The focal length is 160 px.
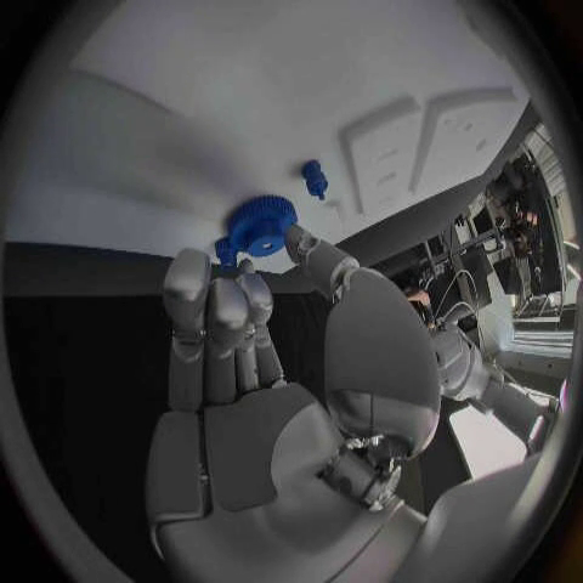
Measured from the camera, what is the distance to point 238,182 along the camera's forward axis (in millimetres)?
93

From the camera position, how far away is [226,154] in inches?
2.87

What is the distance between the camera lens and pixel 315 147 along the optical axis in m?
0.08

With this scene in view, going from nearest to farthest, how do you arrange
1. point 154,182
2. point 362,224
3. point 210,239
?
1. point 154,182
2. point 210,239
3. point 362,224

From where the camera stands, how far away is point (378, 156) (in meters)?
0.09

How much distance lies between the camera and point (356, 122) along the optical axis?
70mm

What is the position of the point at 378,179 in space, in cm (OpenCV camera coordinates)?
(7.7, -7.5, 11.3)

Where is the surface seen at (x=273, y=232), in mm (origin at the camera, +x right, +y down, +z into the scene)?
(-10, -36, 122)

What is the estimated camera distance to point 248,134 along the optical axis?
6.6cm

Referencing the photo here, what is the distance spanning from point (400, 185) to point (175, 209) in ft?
0.65

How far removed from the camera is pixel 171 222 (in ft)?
0.32

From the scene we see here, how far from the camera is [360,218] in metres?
0.19

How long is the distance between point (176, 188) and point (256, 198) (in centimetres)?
5.6

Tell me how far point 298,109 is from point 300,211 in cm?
8.6

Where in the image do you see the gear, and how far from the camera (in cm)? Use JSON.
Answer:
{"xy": [261, 224], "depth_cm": 11.9}

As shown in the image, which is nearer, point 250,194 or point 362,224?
point 250,194

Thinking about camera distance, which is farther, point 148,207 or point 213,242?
point 213,242

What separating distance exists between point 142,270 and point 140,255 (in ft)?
0.11
